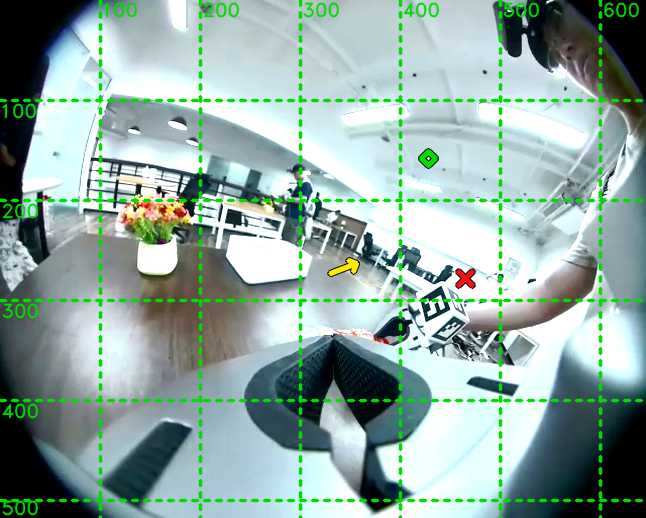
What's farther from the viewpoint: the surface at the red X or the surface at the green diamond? The surface at the red X
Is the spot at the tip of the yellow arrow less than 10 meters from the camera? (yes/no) Yes
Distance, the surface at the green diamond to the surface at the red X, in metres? 3.76 meters
